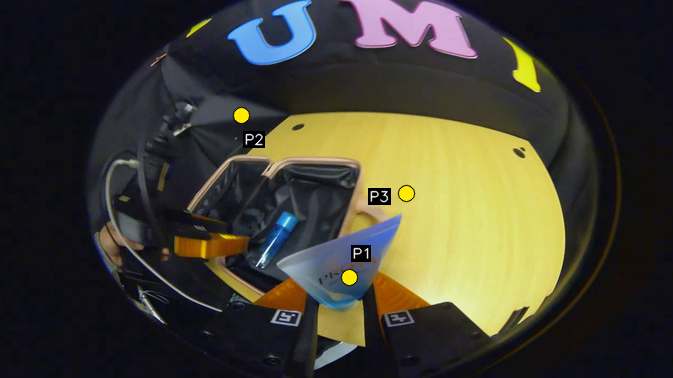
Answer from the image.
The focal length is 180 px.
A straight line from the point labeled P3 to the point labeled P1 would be 31.4 centimetres long.
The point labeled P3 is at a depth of 35.9 centimetres.
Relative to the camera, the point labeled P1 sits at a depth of 8.6 centimetres.
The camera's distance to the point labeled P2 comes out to 67.5 centimetres.
